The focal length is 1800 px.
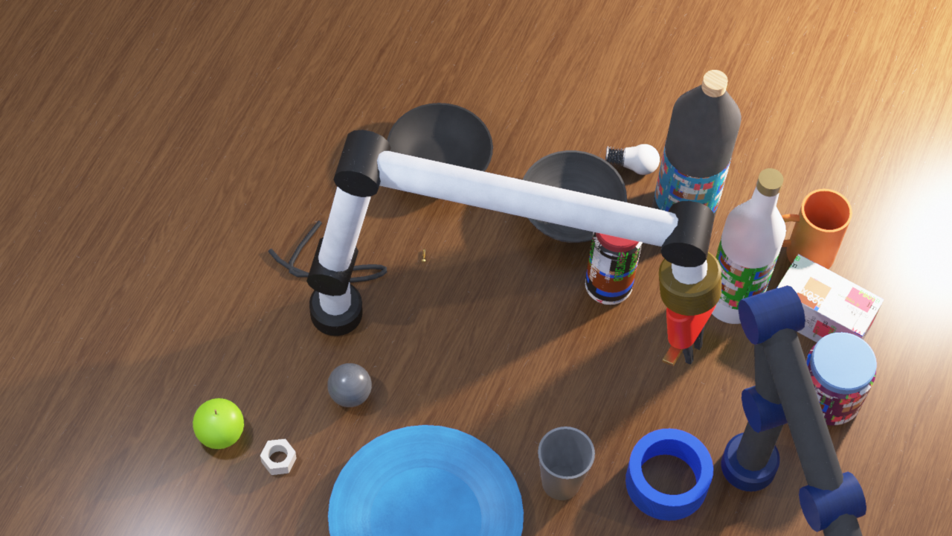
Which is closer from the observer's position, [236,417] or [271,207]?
[236,417]

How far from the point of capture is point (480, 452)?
229.3 cm

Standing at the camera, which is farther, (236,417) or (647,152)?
(647,152)

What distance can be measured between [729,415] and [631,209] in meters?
0.41

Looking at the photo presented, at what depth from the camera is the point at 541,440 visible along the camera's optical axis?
2.22 metres

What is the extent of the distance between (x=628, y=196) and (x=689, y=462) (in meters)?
0.41

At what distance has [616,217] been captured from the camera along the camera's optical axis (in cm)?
205.8

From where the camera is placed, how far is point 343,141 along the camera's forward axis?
2.54 metres

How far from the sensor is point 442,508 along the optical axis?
7.439 ft

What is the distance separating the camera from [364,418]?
233.1cm

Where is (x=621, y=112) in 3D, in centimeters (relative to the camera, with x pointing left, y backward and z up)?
(-20.8, -258.0, 22.3)

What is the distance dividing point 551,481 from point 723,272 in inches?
14.06

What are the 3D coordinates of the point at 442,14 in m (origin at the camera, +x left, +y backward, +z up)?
(0.050, -2.657, 0.373)

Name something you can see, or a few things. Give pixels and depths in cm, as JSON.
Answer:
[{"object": "box", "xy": [831, 301], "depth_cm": 235.3}]

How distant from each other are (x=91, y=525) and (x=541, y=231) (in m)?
0.70

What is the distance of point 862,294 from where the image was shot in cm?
236.0

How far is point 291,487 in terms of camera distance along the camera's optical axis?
89.76 inches

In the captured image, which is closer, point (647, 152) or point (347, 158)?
point (347, 158)
